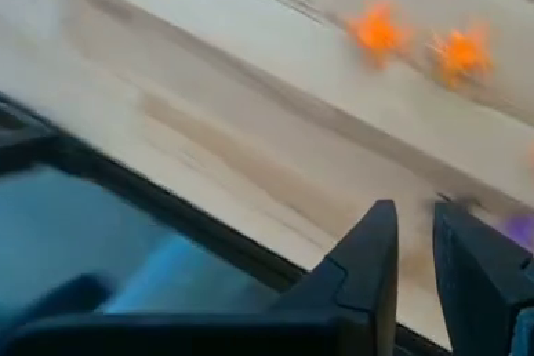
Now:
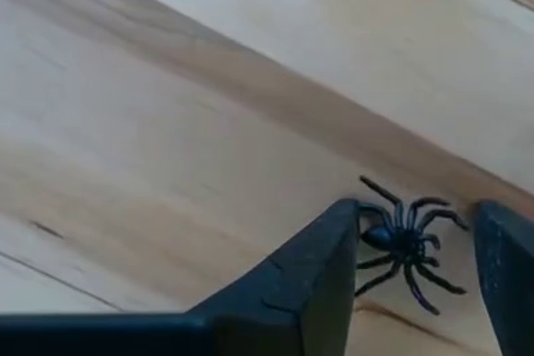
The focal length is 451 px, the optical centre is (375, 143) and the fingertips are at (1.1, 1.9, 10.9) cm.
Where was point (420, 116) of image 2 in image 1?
[460, 161]
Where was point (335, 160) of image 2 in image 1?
[418, 179]
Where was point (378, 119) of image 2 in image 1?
[440, 162]
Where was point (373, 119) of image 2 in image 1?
[438, 162]
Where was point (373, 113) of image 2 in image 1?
[438, 159]
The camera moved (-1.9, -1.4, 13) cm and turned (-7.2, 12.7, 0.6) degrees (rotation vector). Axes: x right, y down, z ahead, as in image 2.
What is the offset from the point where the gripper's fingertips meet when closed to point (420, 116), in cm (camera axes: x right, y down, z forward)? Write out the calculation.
Match in image 1: (460, 161)
Lens distortion: small
Without the rotation = (460, 161) rotated by (7.2, -12.7, -0.6) degrees = (359, 104)
Disparity in x = 359 - 420 = -61 px
Pixels from centre = 359 - 375 = -16 px
Depth = (focal length * move right - pixels from centre * move ahead) / disparity = (451 * (-1.9) - (-16) * 13) / (-61) = (-856.9 - (-208)) / (-61) = -648.9 / (-61) = 10.6 cm
Right of the camera = (x - centre x) * depth / focal length = (420 - 375) * 10.6 / 451 = 1.1 cm
Down from the camera = (y - centre y) * depth / focal length = (116 - 143) * 10.6 / 451 = -0.6 cm
From the fingertips = (right, down, depth) - fingertips = (1.1, -0.6, 10.6) - (1.1, 1.9, 10.9) = (0.0, -2.5, -0.3) cm
Would closing now pinch that exact spot? no
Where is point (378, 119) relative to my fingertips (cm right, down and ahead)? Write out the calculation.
Match in image 1: (440, 162)
Lens distortion: small
Without the rotation = (440, 162) rotated by (7.2, -12.7, -0.6) degrees = (339, 105)
Disparity in x = 339 - 378 = -39 px
Pixels from centre = 339 - 375 = -36 px
Depth = (focal length * move right - pixels from centre * move ahead) / disparity = (451 * (-1.9) - (-36) * 13) / (-39) = (-856.9 - (-468)) / (-39) = -388.9 / (-39) = 10.0 cm
Right of the camera = (x - centre x) * depth / focal length = (378 - 375) * 10.0 / 451 = 0.1 cm
Down from the camera = (y - centre y) * depth / focal length = (119 - 143) * 10.0 / 451 = -0.5 cm
From the fingertips = (right, down, depth) - fingertips = (0.1, -0.5, 10.0) - (1.1, 1.9, 10.9) = (-1.0, -2.4, -0.9) cm
Would closing now pinch that exact spot? no
